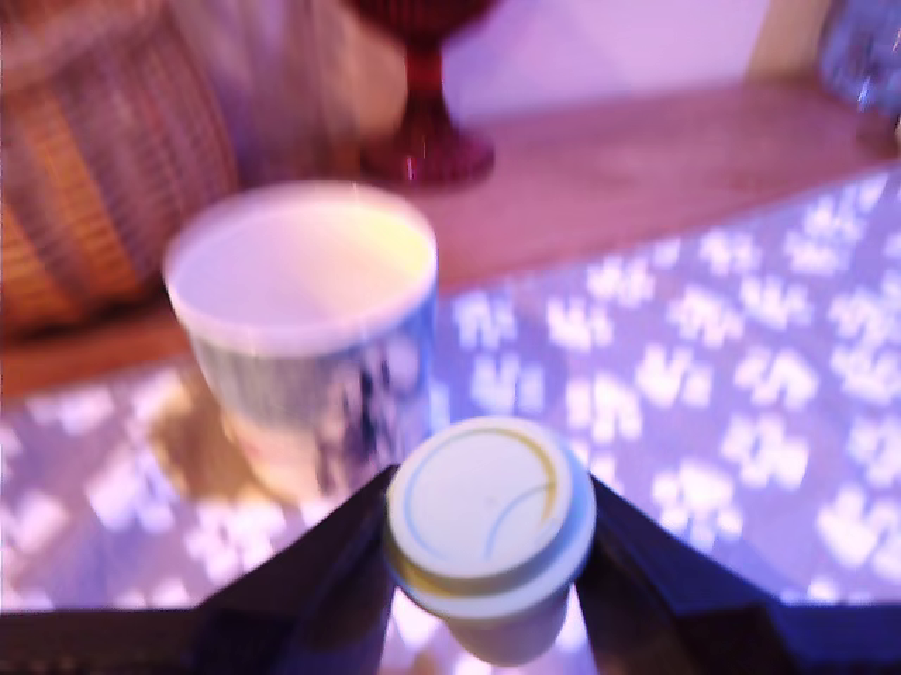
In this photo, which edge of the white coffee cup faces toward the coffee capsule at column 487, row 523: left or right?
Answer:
Right
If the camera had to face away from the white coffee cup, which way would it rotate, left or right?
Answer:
Right
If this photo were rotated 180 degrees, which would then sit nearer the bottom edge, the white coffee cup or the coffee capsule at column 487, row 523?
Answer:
The white coffee cup
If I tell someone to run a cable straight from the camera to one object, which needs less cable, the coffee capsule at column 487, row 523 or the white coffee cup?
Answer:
The coffee capsule
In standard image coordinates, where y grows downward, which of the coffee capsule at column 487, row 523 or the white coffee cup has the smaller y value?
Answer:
The white coffee cup
